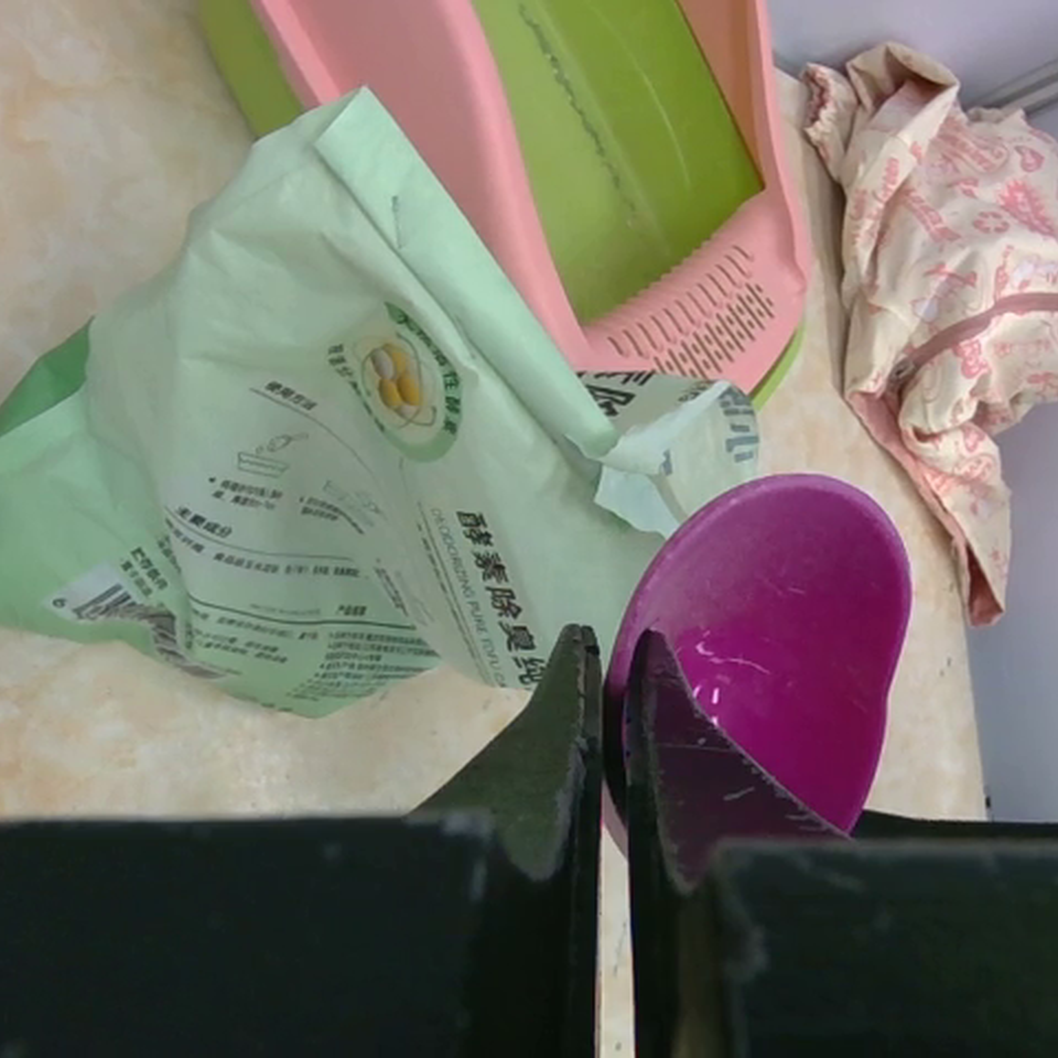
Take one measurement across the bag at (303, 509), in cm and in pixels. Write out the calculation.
Physical span ~ 16.7 cm
Edges: (115, 303), (439, 658)
Apparent span = sqrt((439 - 115)**2 + (658 - 303)**2) = 481 px
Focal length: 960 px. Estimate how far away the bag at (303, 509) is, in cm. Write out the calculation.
Distance = focal length * physical span / apparent span = 960 * 16.7 / 481 = 33.3 cm
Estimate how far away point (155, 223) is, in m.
0.413
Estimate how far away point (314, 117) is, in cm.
22.9
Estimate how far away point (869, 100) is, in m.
0.817
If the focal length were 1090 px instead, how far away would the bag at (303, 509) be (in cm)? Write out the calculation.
Distance = focal length * physical span / apparent span = 1090 * 16.7 / 481 = 37.8 cm
